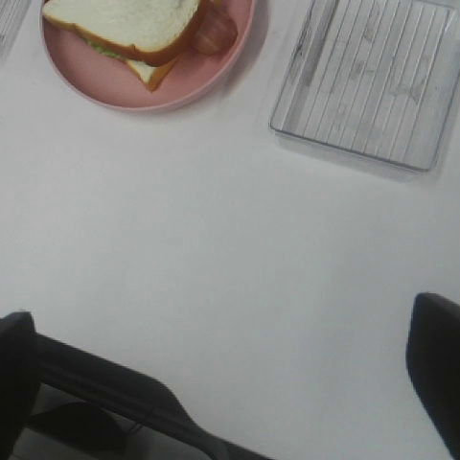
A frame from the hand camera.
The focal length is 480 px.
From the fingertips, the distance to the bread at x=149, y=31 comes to 353 millimetres.
